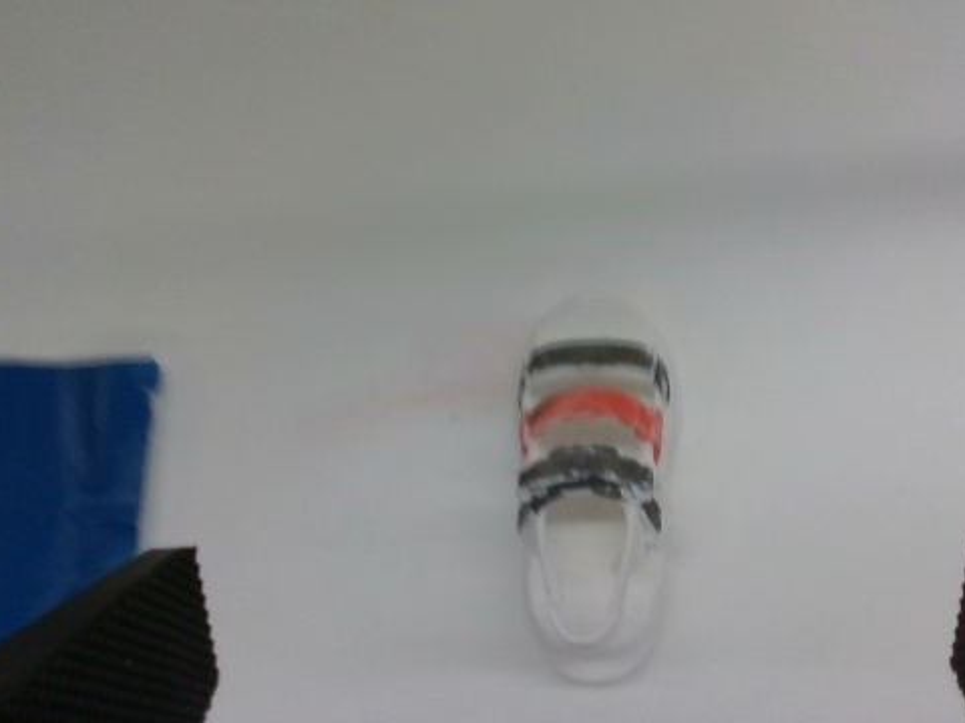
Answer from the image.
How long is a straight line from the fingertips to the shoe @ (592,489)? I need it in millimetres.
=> 167 millimetres away.
